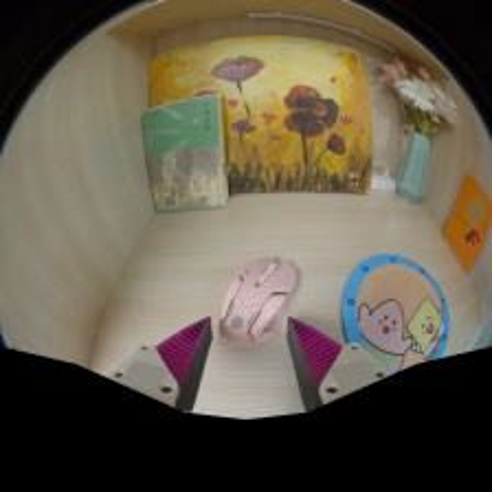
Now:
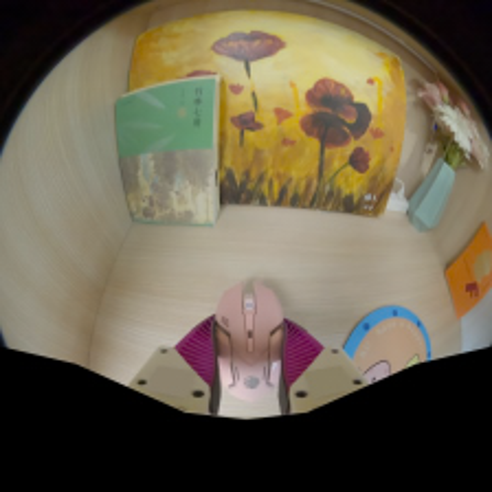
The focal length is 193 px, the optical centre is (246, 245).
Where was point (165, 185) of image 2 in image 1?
[185, 176]
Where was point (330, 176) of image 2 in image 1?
[315, 160]
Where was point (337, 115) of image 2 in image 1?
[310, 111]
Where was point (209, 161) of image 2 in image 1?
[218, 155]
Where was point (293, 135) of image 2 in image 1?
[279, 131]
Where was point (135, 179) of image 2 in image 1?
[159, 174]
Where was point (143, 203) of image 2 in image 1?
[166, 193]
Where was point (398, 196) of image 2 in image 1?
[384, 176]
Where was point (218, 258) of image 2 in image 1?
[228, 227]
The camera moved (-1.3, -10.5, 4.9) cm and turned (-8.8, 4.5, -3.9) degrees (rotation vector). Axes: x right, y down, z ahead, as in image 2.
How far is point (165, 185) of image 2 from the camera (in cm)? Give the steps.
Match in image 1: (185, 176)
Lens distortion: too large to triangulate
Estimated depth ≈ 27.3 cm
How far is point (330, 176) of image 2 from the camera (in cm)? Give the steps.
Match in image 1: (315, 160)
Lens distortion: too large to triangulate
Estimated depth ≈ 29.2 cm
